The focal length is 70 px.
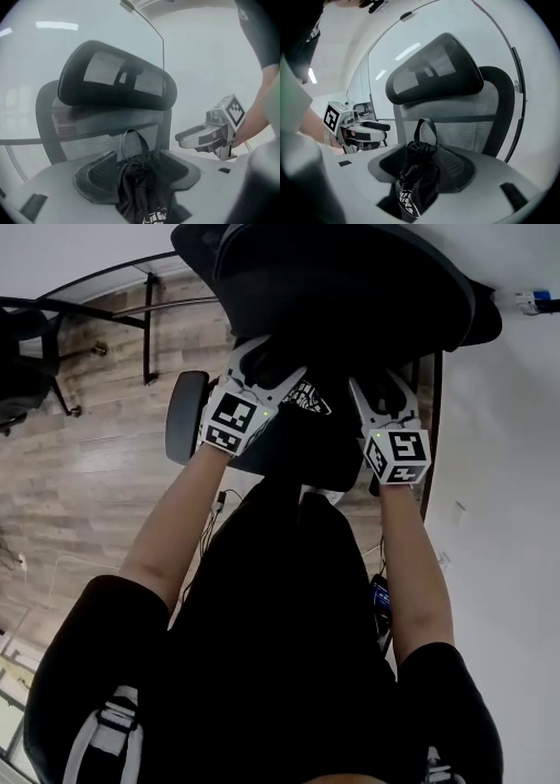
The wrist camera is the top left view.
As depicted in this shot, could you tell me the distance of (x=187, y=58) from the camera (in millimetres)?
557

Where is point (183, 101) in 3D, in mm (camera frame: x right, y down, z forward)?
(367, -93, 559)

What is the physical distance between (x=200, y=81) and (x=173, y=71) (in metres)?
0.259

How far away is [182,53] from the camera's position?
581mm

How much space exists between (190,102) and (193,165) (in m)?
0.627

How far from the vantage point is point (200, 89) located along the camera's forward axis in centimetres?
49.9

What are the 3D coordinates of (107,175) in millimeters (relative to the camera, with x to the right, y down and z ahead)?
(-38, 74, 64)

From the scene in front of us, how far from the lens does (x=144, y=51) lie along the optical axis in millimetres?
428

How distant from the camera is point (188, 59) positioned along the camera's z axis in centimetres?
55.5

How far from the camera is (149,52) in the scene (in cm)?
46.4

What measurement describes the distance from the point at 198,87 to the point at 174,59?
372mm

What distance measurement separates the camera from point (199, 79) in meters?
0.505

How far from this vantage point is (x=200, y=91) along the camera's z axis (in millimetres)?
498

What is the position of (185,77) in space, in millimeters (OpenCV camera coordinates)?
(414, -318, 564)

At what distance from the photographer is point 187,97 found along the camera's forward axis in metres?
0.549
